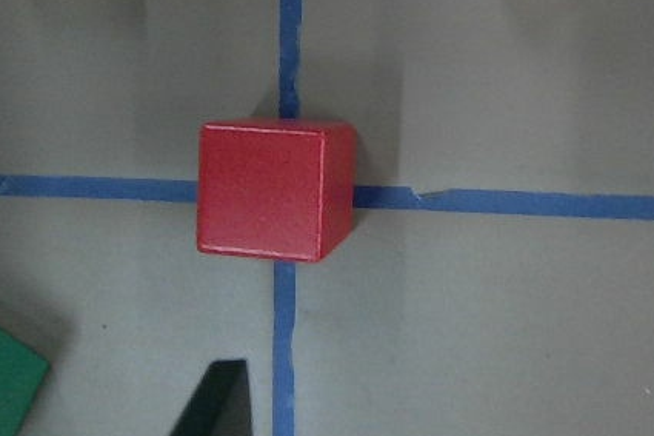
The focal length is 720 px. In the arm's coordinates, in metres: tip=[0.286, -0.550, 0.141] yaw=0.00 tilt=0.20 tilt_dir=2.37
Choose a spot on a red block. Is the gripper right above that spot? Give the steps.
Red block: at (277, 176)
Spot straight below the gripper: (489, 259)
Offset right in the image ≈ -0.075 m
Offset up in the image ≈ 0.040 m
Image right, in the arm's axes = (cos(yaw), sin(yaw)) = (cos(0.00), sin(0.00)) = (1.000, 0.000)
Image up, in the arm's axes = (-sin(yaw), cos(yaw)) = (0.000, 1.000)
Move = offset right × image right + offset up × image up = -0.075 × (1.000, 0.000) + 0.040 × (0.000, 1.000) = (-0.075, 0.040) m
Target = tip + move = (0.286, -0.550) + (-0.075, 0.040) = (0.211, -0.510) m
Distance to move = √((-0.075)² + 0.040²) = 0.085 m
Lined up (within 0.02 m)? 0.085 ≥ 0.02, so no
